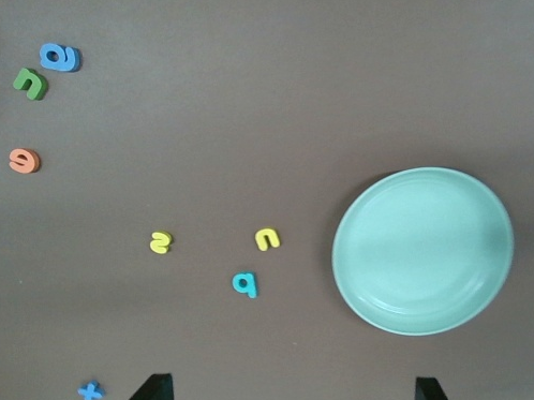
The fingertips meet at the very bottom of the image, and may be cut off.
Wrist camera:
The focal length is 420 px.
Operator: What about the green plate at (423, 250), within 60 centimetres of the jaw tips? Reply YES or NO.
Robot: YES
